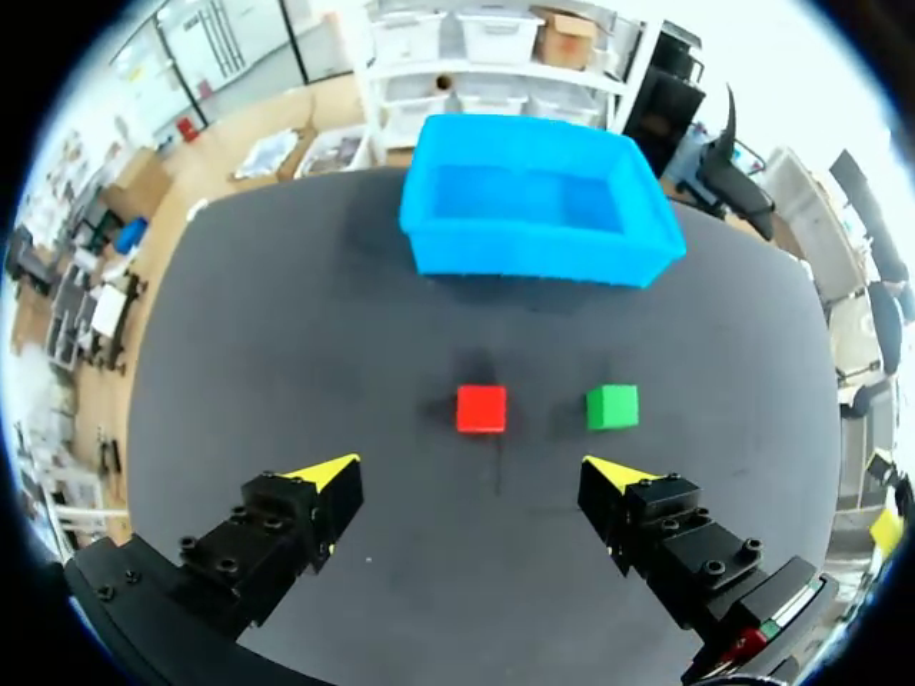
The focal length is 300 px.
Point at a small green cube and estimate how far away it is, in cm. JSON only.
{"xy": [614, 408], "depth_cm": 19.7}
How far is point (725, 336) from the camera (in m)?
0.25
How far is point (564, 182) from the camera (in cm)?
29.8
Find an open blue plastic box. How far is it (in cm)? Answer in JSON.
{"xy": [536, 250], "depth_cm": 22.1}
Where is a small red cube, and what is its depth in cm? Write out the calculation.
Pixel: (482, 409)
Edges: (456, 410), (506, 410)
Span in the image = 506 - 456 = 50 px
Real span: about 3.3 cm
Distance = focal length * real span / span in the image = 300 * 3.3 / 50 = 19.8 cm
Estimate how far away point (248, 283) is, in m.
0.25
